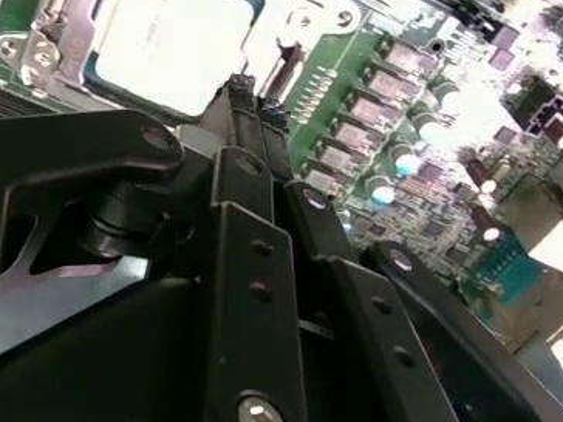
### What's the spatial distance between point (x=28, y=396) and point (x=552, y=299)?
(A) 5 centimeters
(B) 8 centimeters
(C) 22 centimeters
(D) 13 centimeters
C

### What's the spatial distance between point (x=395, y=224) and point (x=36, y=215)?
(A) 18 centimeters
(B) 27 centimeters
A

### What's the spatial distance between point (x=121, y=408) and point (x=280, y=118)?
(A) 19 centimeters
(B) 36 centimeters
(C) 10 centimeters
C

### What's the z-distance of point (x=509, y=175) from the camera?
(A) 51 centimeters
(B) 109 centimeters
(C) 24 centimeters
C

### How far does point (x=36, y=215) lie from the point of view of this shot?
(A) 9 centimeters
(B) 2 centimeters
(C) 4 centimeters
A

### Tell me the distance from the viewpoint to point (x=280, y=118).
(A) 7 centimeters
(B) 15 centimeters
B

